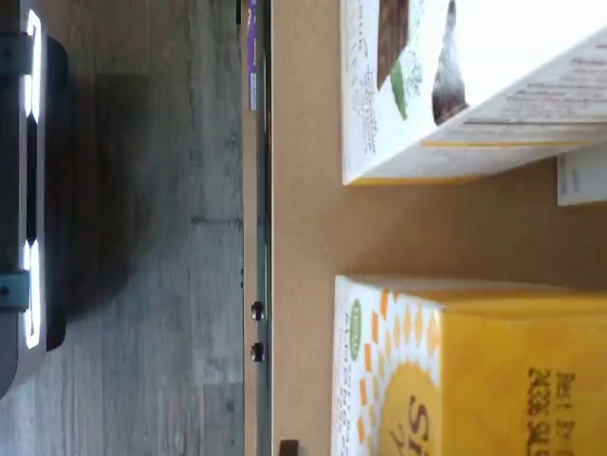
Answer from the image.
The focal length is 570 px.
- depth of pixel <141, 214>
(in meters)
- 0.936 meters
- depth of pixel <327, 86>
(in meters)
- 0.238 meters
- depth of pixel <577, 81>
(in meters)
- 0.091 meters
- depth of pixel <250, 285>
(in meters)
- 0.888 meters
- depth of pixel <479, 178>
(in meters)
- 0.231 meters
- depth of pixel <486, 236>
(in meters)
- 0.244 meters
